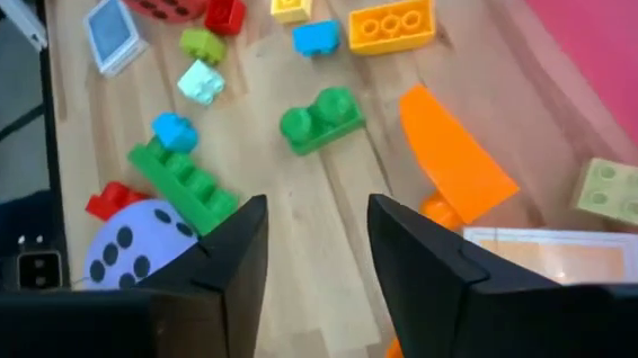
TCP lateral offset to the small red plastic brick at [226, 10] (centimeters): left 7.5
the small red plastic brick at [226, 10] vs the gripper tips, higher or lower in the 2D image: higher
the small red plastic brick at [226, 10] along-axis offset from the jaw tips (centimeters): 28.8
